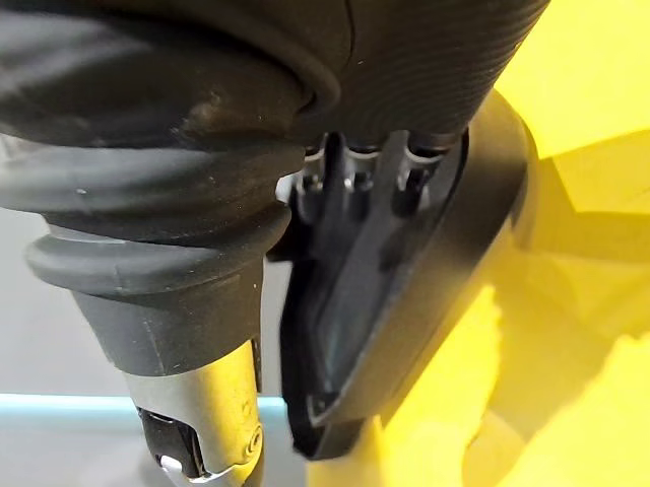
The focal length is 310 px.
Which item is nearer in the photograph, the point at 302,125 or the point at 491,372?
the point at 302,125

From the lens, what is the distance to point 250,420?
3.51 inches

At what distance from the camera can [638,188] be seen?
90mm

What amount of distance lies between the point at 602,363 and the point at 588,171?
62 mm

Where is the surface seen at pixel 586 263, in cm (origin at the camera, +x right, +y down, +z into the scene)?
(9.2, 0.3, 10.4)

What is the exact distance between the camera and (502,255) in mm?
125

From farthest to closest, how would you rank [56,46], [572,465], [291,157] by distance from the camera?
[572,465], [291,157], [56,46]

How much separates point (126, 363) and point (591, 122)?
152 mm

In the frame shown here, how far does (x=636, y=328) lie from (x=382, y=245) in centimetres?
8.2

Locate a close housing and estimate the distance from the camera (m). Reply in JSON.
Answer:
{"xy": [447, 263], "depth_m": 0.118}

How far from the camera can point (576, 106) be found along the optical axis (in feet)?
0.339

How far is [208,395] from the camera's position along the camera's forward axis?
7.5 centimetres

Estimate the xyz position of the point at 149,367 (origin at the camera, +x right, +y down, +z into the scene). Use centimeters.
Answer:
(-3.7, 2.5, 6.9)

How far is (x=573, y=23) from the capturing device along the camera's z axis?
4.13 inches

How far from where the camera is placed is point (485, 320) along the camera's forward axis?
130mm

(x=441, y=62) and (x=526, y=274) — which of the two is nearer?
(x=441, y=62)

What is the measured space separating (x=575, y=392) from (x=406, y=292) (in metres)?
0.062

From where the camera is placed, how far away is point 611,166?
9.5 cm
